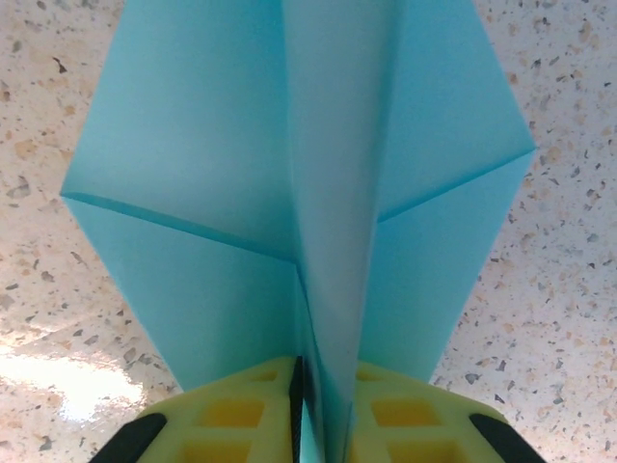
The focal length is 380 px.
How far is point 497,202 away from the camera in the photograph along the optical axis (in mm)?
103

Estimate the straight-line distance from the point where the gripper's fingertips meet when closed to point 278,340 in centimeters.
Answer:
1.3

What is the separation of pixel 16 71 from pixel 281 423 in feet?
0.29

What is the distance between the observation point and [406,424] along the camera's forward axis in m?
0.07

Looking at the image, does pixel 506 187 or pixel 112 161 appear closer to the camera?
pixel 112 161

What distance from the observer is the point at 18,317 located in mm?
83

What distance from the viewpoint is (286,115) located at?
0.295 ft

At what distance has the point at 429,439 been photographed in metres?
0.06

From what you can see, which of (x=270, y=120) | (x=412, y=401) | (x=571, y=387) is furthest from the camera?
(x=571, y=387)

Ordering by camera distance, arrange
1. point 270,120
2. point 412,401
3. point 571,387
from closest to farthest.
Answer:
1. point 412,401
2. point 270,120
3. point 571,387

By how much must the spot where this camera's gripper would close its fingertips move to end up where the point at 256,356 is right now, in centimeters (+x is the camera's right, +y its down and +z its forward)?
(-1.5, -0.4, 0.3)

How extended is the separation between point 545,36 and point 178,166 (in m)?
0.10

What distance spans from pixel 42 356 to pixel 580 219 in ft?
0.48

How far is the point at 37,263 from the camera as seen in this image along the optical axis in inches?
3.25

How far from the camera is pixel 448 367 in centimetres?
10.6

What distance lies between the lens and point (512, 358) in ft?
0.36

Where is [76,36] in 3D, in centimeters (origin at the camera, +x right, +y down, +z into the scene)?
(-5.0, -4.2, 7.9)

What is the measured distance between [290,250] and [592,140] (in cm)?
9.2

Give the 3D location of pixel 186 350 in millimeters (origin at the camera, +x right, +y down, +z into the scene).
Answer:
(-30, 28, 91)

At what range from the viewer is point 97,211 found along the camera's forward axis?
3.16 inches

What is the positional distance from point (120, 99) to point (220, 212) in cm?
3.2

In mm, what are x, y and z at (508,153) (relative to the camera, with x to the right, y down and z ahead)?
(54, -22, 102)

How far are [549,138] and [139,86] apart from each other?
0.349 ft

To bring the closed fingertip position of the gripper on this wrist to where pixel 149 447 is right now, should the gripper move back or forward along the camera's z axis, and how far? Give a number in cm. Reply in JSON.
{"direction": "back", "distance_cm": 3.9}

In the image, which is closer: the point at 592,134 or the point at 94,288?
the point at 94,288

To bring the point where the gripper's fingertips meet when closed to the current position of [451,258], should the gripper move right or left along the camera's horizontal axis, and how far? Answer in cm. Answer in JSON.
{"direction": "right", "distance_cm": 3.7}
